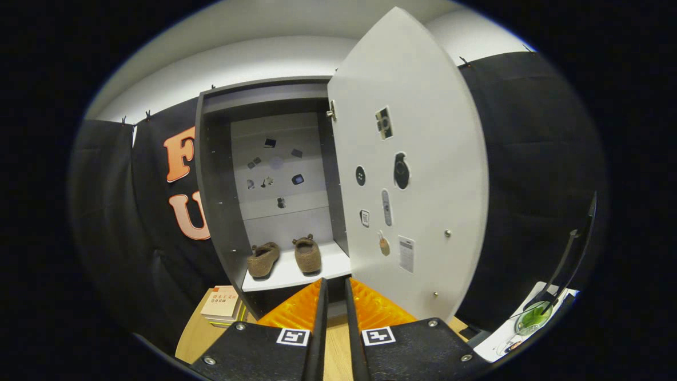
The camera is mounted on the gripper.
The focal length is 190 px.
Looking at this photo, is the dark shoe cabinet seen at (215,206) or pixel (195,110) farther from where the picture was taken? Pixel (195,110)
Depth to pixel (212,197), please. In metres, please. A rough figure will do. 0.38 metres
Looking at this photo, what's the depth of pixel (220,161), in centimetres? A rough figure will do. 47 centimetres
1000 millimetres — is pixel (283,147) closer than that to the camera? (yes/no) Yes
